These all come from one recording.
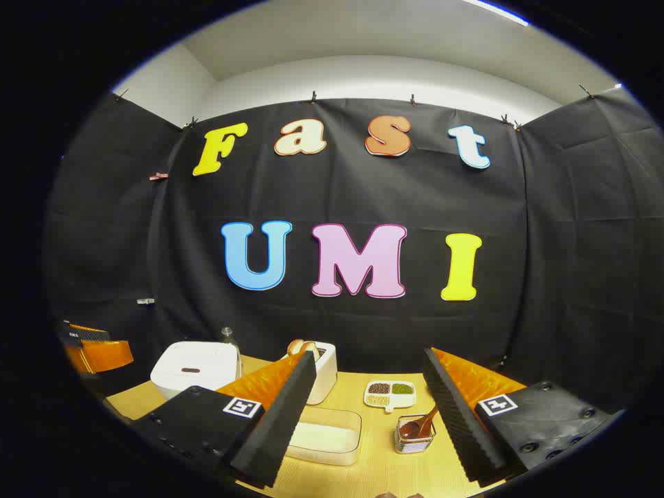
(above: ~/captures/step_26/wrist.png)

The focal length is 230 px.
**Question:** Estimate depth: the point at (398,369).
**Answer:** Roughly 78.3 cm.

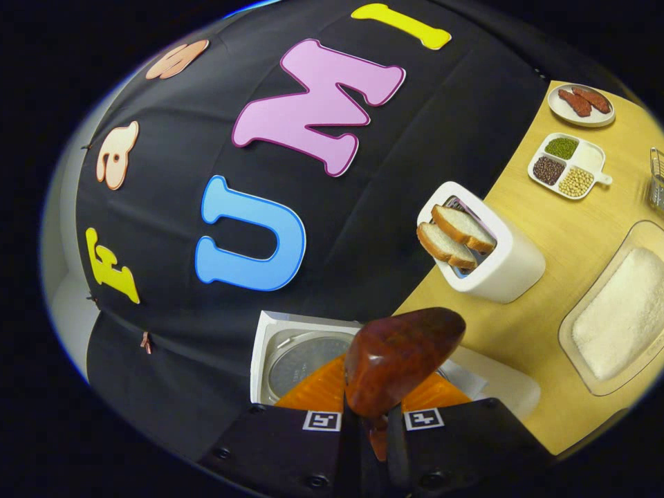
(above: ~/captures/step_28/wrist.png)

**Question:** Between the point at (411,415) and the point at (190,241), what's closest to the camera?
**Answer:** The point at (411,415).

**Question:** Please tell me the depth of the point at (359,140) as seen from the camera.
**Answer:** Roughly 43.8 cm.

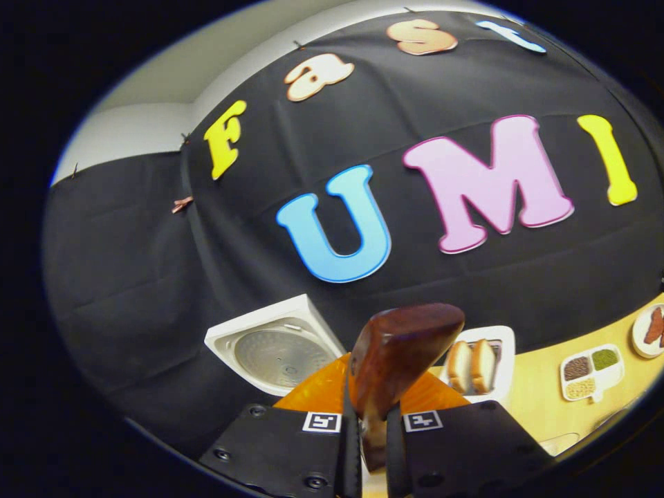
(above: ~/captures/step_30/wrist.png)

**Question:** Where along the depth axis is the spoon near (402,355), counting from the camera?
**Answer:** Roughly 5.8 cm.

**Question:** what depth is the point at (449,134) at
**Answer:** Roughly 39.1 cm.

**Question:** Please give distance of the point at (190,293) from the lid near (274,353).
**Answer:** Roughly 54.2 cm.

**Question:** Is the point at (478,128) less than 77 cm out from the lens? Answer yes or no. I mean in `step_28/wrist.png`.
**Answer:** Yes.

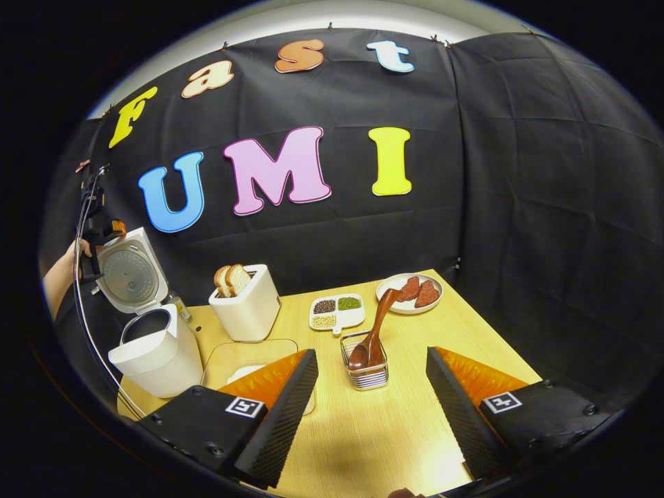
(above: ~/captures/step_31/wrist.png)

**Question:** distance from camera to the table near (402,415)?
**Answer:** Roughly 26.6 cm.

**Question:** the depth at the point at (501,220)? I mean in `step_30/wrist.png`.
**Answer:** Roughly 38.8 cm.

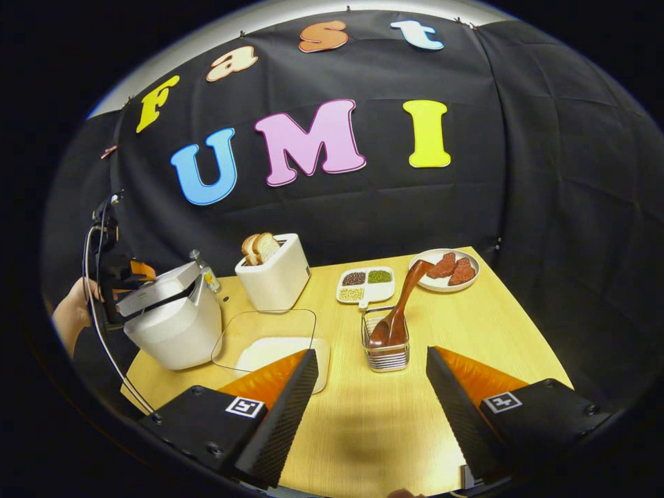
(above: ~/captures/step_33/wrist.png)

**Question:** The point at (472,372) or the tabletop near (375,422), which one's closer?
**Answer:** The point at (472,372).

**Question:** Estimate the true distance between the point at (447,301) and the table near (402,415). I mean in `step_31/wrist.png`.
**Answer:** Roughly 39.1 cm.

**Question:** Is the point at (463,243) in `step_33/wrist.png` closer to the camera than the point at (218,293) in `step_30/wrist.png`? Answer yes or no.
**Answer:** No.

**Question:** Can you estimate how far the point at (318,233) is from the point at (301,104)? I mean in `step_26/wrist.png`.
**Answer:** Roughly 74.7 cm.

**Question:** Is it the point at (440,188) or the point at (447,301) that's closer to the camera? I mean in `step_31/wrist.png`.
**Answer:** The point at (447,301).

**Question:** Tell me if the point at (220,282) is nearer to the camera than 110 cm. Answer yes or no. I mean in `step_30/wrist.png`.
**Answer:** Yes.

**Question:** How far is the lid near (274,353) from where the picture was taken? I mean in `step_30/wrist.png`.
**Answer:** Roughly 35.5 cm.

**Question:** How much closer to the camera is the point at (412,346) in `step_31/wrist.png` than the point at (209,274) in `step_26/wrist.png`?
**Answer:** 42.3 cm.

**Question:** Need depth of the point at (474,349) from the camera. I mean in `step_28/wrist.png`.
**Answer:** Roughly 33.5 cm.

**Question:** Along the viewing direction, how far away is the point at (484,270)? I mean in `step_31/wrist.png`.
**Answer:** Roughly 80.5 cm.

